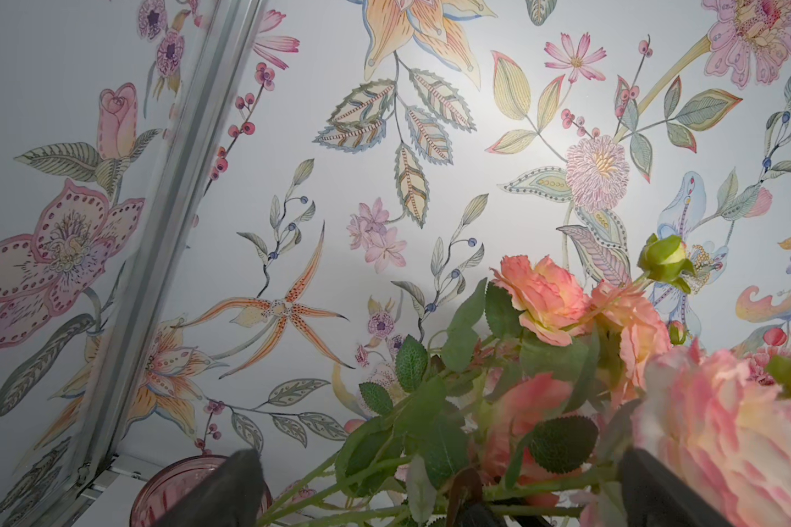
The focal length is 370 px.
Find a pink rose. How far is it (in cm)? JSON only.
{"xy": [547, 294], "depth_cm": 22.3}
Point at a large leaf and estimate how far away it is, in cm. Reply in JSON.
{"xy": [23, 378], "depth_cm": 35.9}
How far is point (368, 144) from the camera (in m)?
0.476
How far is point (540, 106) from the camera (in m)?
0.484
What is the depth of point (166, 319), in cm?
50.1
